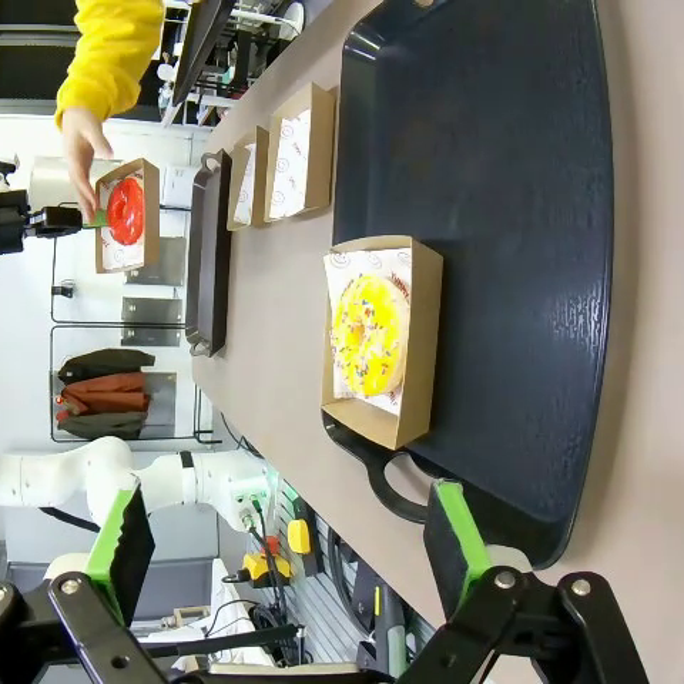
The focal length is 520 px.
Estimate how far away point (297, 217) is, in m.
0.619
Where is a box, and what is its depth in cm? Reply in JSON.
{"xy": [392, 431], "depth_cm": 36.6}
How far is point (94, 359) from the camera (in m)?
4.100
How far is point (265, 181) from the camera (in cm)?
69.3
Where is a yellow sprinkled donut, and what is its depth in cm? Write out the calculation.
Pixel: (369, 327)
Endpoints: (362, 393), (376, 277)
Span in the image = sqrt((376 - 362)^2 + (393 - 277)^2) = 117 px
Actual span: about 8.8 cm
Depth = focal length * actual span / span in the image = 520 * 8.8 / 117 = 39.1 cm
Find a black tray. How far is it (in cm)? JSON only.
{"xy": [475, 150], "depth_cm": 30.8}
